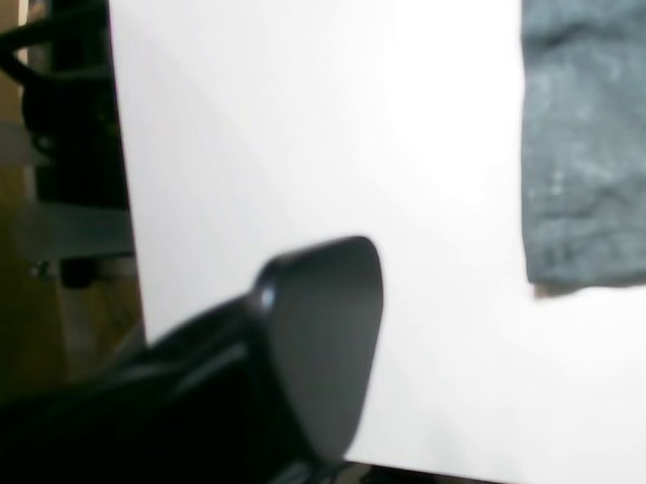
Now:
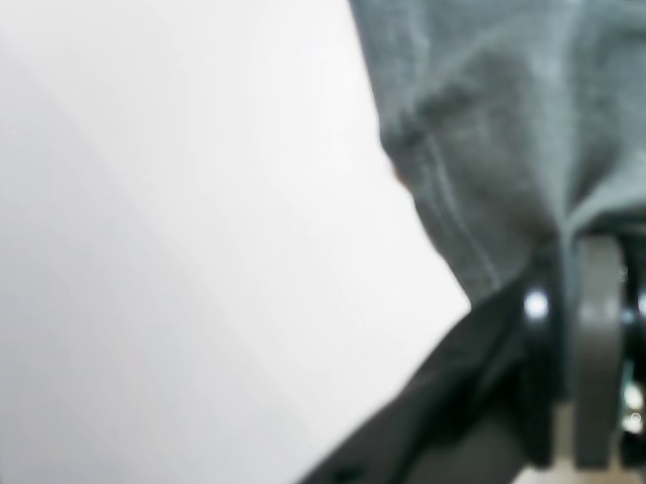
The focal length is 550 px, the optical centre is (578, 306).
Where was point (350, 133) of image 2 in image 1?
[440, 121]
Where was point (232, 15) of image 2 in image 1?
[350, 31]
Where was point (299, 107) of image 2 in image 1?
[401, 102]
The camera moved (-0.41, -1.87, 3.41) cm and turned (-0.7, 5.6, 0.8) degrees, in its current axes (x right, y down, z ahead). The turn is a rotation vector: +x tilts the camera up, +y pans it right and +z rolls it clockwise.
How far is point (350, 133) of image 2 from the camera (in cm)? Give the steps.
Same point in image 1: (440, 121)
Lens distortion: small
Without the rotation = (440, 121) rotated by (0.7, -5.6, -0.8) degrees = (378, 110)
Parallax in x = 378 - 350 = 28 px
Pixels from centre = 378 - 578 = -200 px
Depth = (focal length * move right - pixels from centre * move ahead) / parallax = (550 * (-0.41) - (-200) * 3.41) / 28 = (-225.5 - (-682)) / 28 = 456.5 / 28 = 16.3 cm
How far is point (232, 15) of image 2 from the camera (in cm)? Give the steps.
Same point in image 1: (350, 31)
Lens distortion: small
Without the rotation = (350, 31) rotated by (0.7, -5.6, -0.8) degrees = (278, 13)
Parallax in x = 278 - 232 = 46 px
Pixels from centre = 278 - 578 = -300 px
Depth = (focal length * move right - pixels from centre * move ahead) / parallax = (550 * (-0.41) - (-300) * 3.41) / 46 = (-225.5 - (-1023)) / 46 = 797.5 / 46 = 17.3 cm
